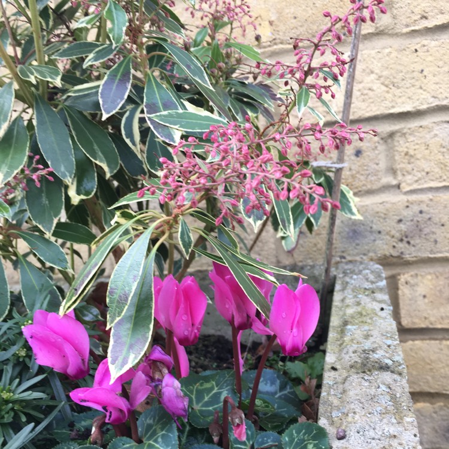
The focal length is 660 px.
**Question:** Let me know the depth of the metal plant support stake at pixel (339, 171). Use a full sentence.
**Answer:** The distance from the camera to the metal plant support stake at pixel (339, 171) is 607 millimeters.

**Question:** Let me know the depth of the green leaf at pixel (134, 324). Use a full sentence.
**Answer:** The distance from the camera to the green leaf at pixel (134, 324) is 390 millimeters.

**Question:** Let me know the depth of the pink flower bud cluster at pixel (249, 167). Use a full sentence.
**Answer:** The distance from the camera to the pink flower bud cluster at pixel (249, 167) is 358 millimeters.

